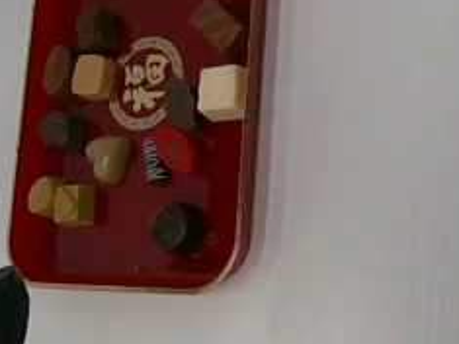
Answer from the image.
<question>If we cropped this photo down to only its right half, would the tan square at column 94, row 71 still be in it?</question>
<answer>no</answer>
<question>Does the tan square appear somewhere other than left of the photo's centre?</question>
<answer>no</answer>
